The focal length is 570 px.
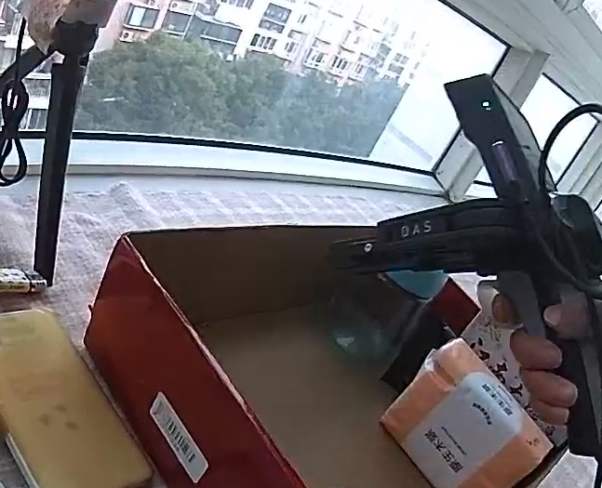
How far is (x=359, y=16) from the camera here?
0.677m

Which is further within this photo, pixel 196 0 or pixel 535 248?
pixel 196 0

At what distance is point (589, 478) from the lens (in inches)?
21.05

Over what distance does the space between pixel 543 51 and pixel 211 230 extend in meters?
0.786

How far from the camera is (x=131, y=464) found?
285mm

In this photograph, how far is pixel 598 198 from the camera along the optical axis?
59.21 inches

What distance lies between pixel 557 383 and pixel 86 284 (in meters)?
0.323

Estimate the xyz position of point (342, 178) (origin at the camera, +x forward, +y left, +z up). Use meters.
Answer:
(0.804, -0.060, 0.092)

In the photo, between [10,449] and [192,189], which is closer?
[10,449]

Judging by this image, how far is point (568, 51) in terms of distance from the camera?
0.912 metres

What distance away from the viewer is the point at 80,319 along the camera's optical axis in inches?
14.46

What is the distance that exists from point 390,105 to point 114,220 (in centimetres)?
49.9

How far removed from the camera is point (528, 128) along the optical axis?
1.008 feet

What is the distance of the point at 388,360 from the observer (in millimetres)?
488

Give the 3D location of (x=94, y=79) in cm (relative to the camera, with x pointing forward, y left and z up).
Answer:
(51.4, 19.1, 16.6)

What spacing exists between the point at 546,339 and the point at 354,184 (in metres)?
0.559

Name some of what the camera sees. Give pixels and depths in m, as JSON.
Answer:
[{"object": "red cardboard box", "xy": [196, 389], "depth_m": 0.268}, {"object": "orange tissue pack", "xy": [471, 427], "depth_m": 0.372}, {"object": "yellow phone", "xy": [52, 399], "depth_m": 0.292}, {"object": "tripod", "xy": [55, 165], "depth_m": 0.363}]
